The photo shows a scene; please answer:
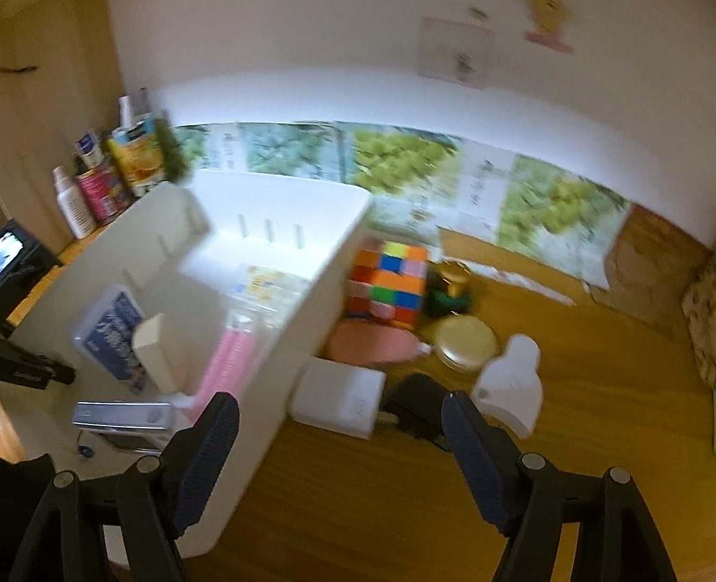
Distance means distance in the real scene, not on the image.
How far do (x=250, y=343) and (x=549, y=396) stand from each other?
254 mm

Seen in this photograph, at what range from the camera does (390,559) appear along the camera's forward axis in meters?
0.157

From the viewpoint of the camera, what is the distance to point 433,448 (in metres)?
0.211

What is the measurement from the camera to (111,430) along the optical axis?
0.158 meters

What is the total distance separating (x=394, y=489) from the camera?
0.628ft

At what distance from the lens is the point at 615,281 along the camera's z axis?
32.3cm

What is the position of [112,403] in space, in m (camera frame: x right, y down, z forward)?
(-0.167, 0.075, 0.168)

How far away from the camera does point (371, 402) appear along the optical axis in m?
0.209

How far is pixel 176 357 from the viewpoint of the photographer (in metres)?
0.227

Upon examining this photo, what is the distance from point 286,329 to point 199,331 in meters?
0.150

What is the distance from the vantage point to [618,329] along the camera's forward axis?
27.7cm

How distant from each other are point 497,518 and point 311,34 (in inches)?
16.97

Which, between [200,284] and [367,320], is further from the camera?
[200,284]

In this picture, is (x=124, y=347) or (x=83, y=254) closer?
(x=124, y=347)

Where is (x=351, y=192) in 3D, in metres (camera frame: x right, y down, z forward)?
(-0.005, -0.086, 0.280)

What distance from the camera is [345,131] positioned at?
374 mm

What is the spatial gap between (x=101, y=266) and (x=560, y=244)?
1.751ft

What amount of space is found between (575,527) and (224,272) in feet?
1.334

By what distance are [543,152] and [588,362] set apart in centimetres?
22.5

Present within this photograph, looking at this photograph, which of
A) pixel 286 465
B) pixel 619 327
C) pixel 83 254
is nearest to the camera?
pixel 286 465

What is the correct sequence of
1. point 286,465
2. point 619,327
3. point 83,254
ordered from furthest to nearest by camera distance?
1. point 619,327
2. point 83,254
3. point 286,465

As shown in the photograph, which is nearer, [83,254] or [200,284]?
[83,254]

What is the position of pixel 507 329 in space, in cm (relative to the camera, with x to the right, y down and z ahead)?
(14.0, 3.4, 28.2)
